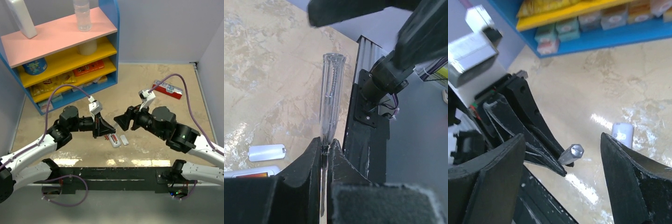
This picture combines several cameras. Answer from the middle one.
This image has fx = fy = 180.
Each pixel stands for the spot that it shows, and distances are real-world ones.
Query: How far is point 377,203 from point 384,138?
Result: I'd say 0.449 m.
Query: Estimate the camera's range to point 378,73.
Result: Roughly 0.422 m from the viewpoint.
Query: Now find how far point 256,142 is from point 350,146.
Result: Just about 0.198 m.
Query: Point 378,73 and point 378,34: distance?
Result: Straight line: 0.330 m.
